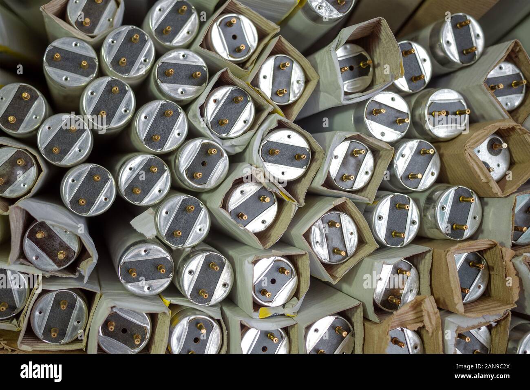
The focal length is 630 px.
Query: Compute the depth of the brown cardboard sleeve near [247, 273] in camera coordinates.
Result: I'd estimate 27.6 cm.
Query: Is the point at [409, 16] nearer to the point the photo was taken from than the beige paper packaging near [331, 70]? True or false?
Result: false
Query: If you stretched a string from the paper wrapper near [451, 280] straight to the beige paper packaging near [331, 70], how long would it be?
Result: Around 11.1 cm.
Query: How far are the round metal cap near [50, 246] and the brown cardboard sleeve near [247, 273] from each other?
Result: 8.5 cm or so.
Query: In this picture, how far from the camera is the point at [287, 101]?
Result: 29.5 cm, roughly.
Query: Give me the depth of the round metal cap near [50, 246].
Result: It's about 26.8 cm away.
